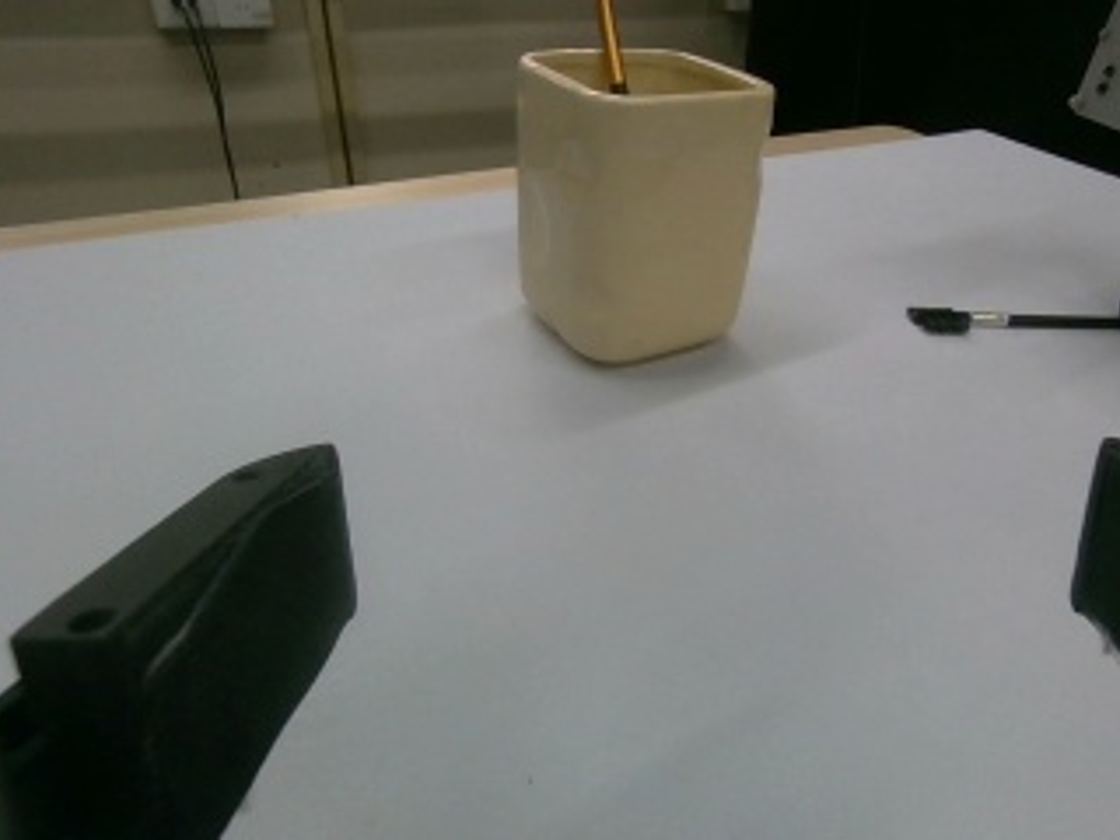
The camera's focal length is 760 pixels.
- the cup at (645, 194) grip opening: 98 mm
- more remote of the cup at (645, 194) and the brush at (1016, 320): the brush
